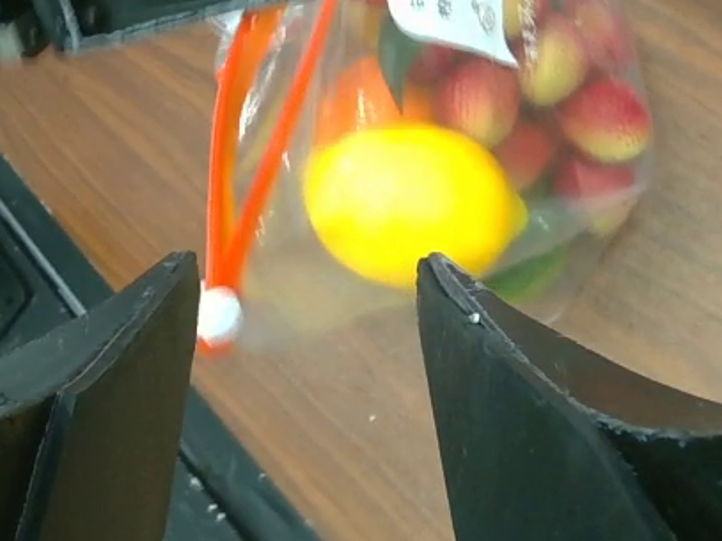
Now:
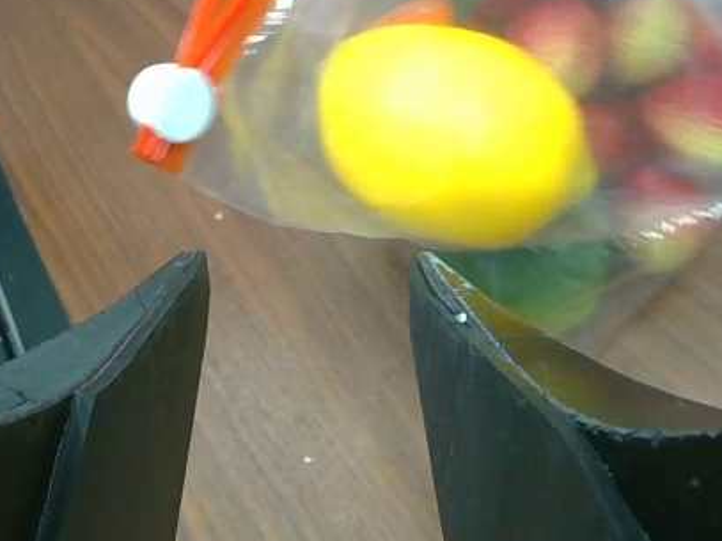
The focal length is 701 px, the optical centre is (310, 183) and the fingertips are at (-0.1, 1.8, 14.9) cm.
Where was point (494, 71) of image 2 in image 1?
[432, 162]
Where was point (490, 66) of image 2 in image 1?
[428, 160]
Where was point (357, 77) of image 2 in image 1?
[333, 201]
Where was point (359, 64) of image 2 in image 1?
[331, 189]
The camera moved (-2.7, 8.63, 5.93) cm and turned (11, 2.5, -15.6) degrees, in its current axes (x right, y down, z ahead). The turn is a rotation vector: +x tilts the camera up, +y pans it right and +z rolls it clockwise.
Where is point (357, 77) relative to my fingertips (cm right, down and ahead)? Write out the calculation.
Match in image 1: (333, 201)
Lens distortion: small
With the camera's turn undone = (333, 201) rotated by (-11, -2.5, 15.6) degrees = (278, 338)
Parallax in y = 338 − 77 = 261 px
Pixels from centre = 338 − 183 = 155 px
Depth = (focal length × move down − pixels from centre × move ahead) / parallax = (701 × 8.63 − 155 × 5.93) / 261 = (6049.63 − 919.15) / 261 = 5130.48 / 261 = 19.7 cm
Right of the camera = (x − centre x) × depth / focal length = (357 − 310) × 19.7 / 701 = 1.3 cm
Down from the camera = (y − centre y) × depth / focal length = (77 − 183) × 19.7 / 701 = -3.0 cm
Offset = (right, down, depth) − fingertips = (1.3, -3.0, 19.7) − (-0.1, 1.8, 14.9) = (1.4, -4.8, 4.8) cm
Between the fingers? no
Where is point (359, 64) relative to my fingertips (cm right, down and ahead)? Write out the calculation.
Match in image 1: (331, 189)
Lens distortion: small
With the camera's turn undone = (331, 189) rotated by (-11, -2.5, 15.6) degrees = (280, 325)
Parallax in y = 325 − 64 = 261 px
Pixels from centre = 325 − 183 = 142 px
Depth = (focal length × move down − pixels from centre × move ahead) / parallax = (701 × 8.63 − 142 × 5.93) / 261 = (6049.63 − 842.06) / 261 = 5207.57 / 261 = 20.0 cm
Right of the camera = (x − centre x) × depth / focal length = (359 − 310) × 20.0 / 701 = 1.4 cm
Down from the camera = (y − centre y) × depth / focal length = (64 − 183) × 20.0 / 701 = -3.4 cm
Offset = (right, down, depth) − fingertips = (1.4, -3.4, 20.0) − (-0.1, 1.8, 14.9) = (1.5, -5.2, 5.1) cm
Between the fingers? no
